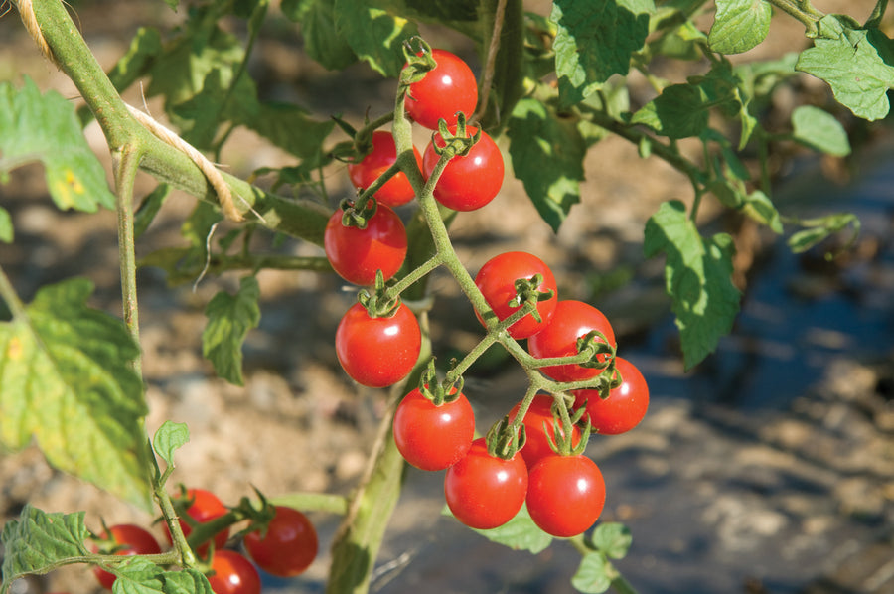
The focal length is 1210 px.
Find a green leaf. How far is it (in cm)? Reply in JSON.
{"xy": [694, 278], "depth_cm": 42.6}
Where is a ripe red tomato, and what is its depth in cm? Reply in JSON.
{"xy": [485, 488], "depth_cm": 35.8}
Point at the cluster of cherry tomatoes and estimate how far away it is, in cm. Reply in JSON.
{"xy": [507, 291], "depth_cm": 35.5}
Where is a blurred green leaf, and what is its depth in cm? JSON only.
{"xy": [546, 158], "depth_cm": 43.1}
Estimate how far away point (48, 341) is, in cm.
29.9
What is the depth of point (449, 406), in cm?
35.5
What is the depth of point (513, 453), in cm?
36.1
